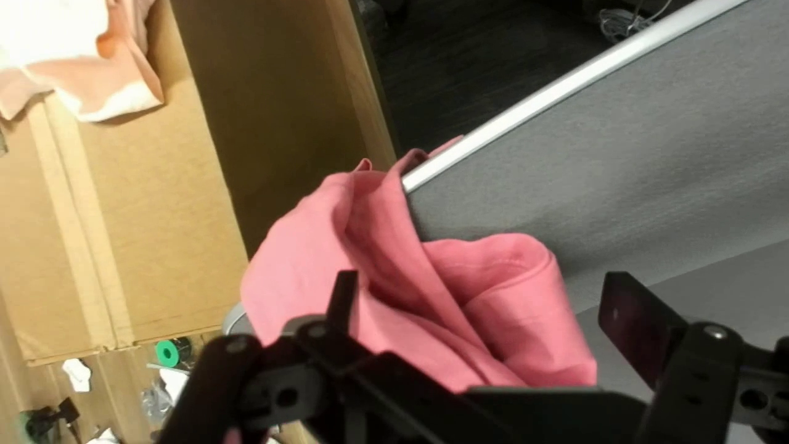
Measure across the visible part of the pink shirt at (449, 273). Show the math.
Actual size ≈ 14.3 cm
Edges: (270, 229), (568, 303)
Size in pixels = √((568 - 270)² + (303 - 229)²) = 307 px
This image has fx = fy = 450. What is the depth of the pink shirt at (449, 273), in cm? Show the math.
Distance = focal length · actual size / size in pixels = 450 · 14.3 / 307 = 21.0 cm
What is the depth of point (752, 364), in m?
0.111
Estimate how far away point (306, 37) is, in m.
0.518
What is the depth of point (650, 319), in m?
0.130
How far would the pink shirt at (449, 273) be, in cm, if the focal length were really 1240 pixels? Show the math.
Distance = focal length · actual size / size in pixels = 1240 · 14.3 / 307 = 57.8 cm
